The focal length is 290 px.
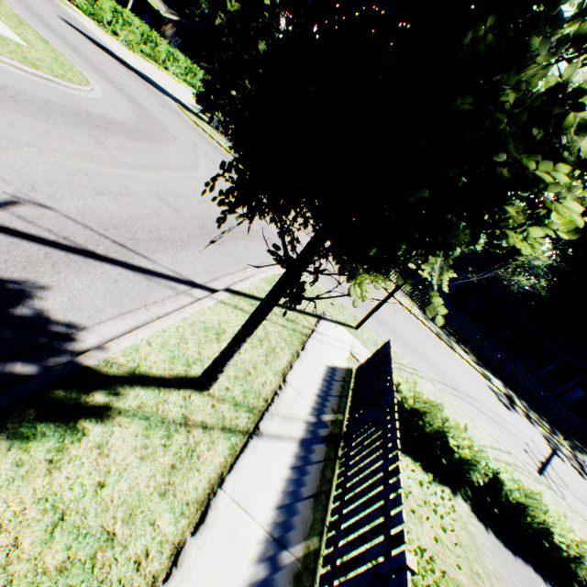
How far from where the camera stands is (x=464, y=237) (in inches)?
106

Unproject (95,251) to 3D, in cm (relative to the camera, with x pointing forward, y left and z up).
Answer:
(479, 322, 68)

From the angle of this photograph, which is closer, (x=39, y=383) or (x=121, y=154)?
(x=39, y=383)

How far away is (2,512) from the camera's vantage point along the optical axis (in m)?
2.09

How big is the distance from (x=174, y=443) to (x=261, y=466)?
116 centimetres

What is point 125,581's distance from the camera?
87.5 inches

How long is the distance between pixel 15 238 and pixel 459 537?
860 cm

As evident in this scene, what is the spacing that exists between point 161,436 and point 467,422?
10.3m

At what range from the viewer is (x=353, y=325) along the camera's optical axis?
9.84 meters

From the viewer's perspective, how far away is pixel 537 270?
66938mm

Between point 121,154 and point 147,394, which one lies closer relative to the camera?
point 147,394

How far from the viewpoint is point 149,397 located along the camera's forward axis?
11.2 feet

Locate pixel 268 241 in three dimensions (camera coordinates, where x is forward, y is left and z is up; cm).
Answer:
(1091, 94, 193)

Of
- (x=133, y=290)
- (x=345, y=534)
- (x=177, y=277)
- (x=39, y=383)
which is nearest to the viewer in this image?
(x=39, y=383)

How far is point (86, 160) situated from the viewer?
267 inches

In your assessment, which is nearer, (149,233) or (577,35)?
(577,35)

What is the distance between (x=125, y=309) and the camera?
4301 mm

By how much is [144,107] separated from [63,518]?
1670cm

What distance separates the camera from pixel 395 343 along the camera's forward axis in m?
11.8

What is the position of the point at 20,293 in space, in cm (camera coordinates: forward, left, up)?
(348, 323, 1)

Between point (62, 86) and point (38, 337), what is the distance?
10240mm

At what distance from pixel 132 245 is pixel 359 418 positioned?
5256 millimetres

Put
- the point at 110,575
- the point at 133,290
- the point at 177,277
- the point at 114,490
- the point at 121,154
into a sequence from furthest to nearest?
the point at 121,154 → the point at 177,277 → the point at 133,290 → the point at 114,490 → the point at 110,575
